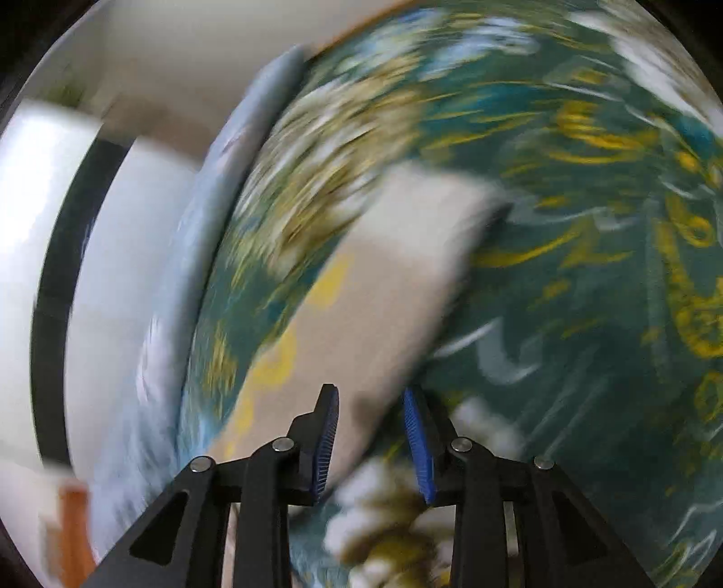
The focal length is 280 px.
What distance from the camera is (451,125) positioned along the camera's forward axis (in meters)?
0.146

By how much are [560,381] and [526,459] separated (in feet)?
0.108

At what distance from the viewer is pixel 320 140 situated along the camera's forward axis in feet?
0.892

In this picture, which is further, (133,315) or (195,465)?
(133,315)

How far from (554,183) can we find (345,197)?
15.3 cm

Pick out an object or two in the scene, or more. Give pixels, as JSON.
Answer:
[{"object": "sweater", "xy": [398, 272]}]

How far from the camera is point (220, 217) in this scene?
16.69 inches

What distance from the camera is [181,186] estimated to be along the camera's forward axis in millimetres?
1145

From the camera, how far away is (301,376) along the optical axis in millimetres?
170

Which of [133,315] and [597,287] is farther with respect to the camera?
[133,315]

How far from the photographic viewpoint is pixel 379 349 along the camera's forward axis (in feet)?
0.453

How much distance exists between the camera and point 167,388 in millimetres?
430

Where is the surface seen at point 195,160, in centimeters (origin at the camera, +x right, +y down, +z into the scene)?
(-95.6, -88.6, 115.7)

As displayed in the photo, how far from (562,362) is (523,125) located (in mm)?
128

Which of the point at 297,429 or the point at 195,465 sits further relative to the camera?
the point at 297,429

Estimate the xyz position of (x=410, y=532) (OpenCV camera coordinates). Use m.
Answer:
(0.022, 0.104, 0.107)

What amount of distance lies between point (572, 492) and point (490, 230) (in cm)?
11.2

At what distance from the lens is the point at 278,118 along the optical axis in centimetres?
44.3
